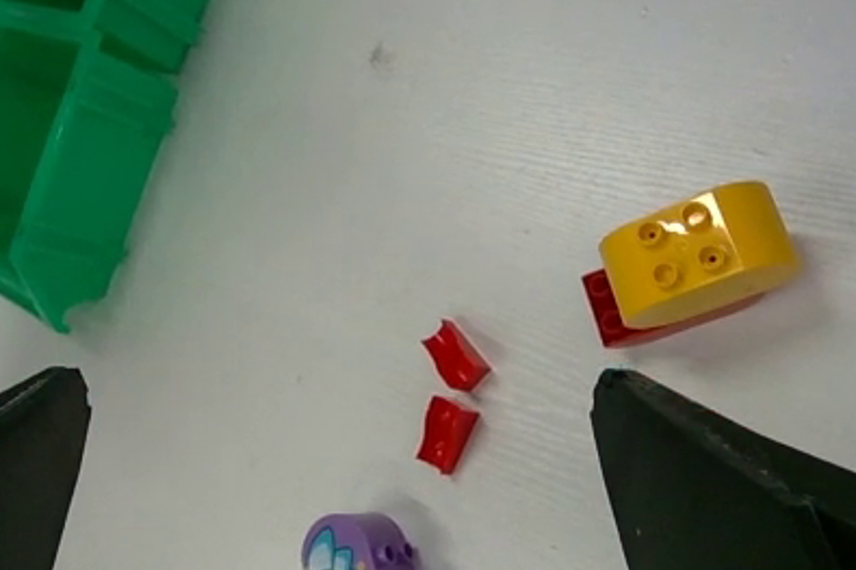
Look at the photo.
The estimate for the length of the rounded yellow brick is 6 centimeters.
